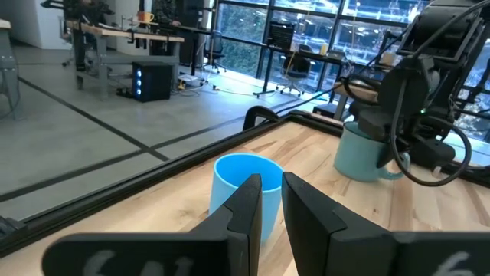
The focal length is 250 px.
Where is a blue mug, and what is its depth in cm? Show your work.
Pixel: (360, 149)
Edge pixels: (340, 141), (390, 179)
Apparent size = sqrt((390 - 340)**2 + (179 - 141)**2) = 63 px
True size ~ 12.9 cm
Depth = focal length * true size / apparent size = 250 * 12.9 / 63 = 51.2 cm
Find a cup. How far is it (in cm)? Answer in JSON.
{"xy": [237, 165], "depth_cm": 32.7}
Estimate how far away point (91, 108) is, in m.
2.816
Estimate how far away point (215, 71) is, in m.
5.370
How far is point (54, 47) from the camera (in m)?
4.868
